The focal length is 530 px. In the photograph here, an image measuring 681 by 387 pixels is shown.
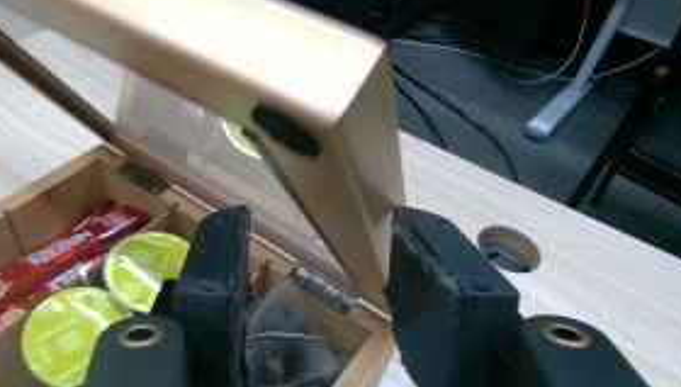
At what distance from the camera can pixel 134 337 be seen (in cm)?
7.2

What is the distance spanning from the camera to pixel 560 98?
1.88m

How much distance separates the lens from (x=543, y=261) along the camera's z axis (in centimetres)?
43.5

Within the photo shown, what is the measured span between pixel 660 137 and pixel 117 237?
1.02 meters

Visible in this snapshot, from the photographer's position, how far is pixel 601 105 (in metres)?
1.97

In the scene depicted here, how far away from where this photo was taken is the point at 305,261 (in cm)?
29.1

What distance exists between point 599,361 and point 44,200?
318mm

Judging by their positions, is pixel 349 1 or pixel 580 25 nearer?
pixel 349 1

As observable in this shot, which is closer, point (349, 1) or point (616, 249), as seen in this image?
point (616, 249)

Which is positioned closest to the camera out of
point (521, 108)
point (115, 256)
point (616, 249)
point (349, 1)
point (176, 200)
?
point (115, 256)

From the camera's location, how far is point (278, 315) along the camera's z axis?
0.859 feet

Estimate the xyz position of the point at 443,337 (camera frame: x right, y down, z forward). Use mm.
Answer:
(14, 20, 74)

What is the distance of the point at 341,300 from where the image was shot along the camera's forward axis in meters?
0.28

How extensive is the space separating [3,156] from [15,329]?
246mm

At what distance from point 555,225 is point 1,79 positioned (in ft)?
1.78

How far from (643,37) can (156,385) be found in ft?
6.68

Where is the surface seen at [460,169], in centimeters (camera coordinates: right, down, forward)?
(11.0, -2.2, 51.0)

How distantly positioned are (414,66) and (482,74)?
0.25 metres

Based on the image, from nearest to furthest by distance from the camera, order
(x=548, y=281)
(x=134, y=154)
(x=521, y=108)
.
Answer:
(x=134, y=154) → (x=548, y=281) → (x=521, y=108)

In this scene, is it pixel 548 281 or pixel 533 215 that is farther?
pixel 533 215

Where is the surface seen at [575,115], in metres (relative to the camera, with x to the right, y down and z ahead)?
(0.776, -0.258, 1.889)

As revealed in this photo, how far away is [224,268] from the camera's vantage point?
0.08 metres

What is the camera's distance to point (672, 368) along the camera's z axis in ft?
1.25
